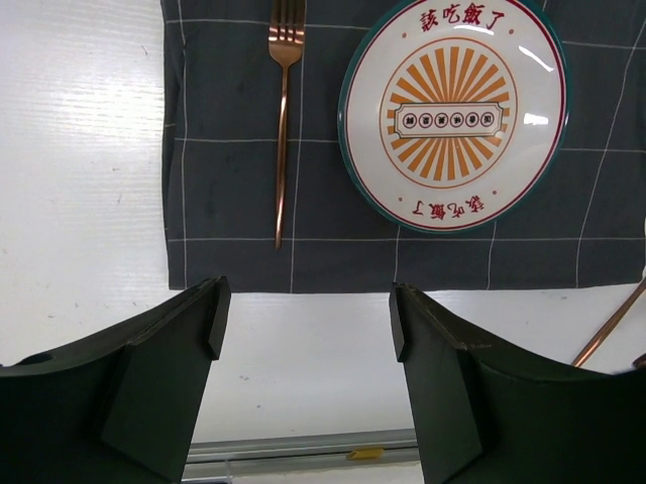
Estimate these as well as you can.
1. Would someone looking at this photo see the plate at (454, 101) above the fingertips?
yes
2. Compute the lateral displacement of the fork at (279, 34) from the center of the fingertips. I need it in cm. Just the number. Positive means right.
-3.0
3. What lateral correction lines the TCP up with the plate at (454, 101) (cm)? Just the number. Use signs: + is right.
11.7
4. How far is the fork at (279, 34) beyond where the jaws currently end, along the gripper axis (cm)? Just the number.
23.5
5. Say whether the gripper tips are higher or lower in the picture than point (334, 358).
higher
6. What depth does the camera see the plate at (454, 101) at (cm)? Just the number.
33.8
